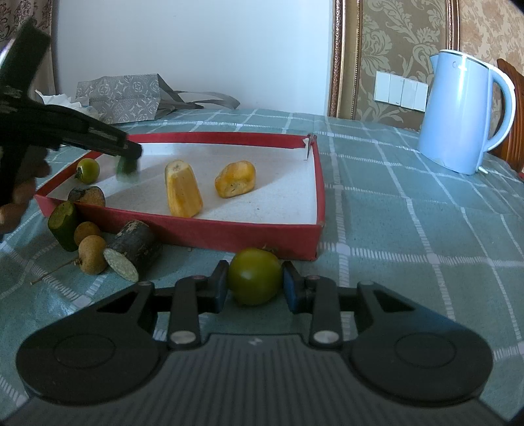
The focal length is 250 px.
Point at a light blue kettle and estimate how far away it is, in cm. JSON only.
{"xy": [454, 139], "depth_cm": 33.1}
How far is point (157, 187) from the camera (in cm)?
27.1
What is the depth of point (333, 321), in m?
0.064
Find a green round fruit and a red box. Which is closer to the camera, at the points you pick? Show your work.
Green round fruit: pixel (255, 269), depth: about 12.5 cm
Red box: pixel (288, 240), depth: about 17.0 cm
Compare the depths: 12.5 < 17.0
Answer: green round fruit
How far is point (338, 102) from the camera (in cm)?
61.6
